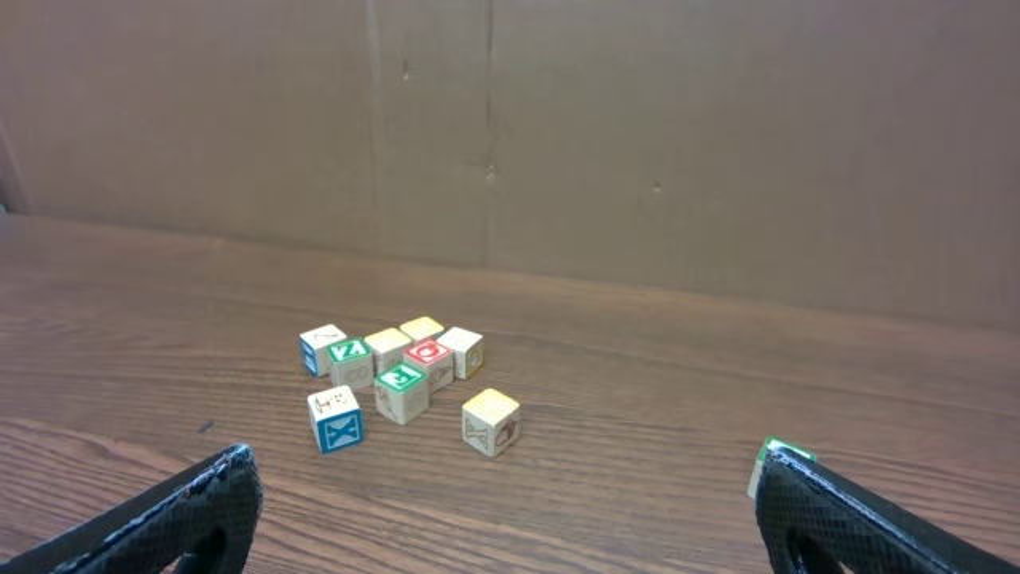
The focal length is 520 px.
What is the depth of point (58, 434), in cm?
36.5
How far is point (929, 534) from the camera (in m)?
0.06
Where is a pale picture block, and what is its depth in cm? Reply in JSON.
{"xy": [490, 428], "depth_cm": 34.5}
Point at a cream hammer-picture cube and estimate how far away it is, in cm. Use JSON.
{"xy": [402, 388], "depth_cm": 37.6}
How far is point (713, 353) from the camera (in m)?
0.48
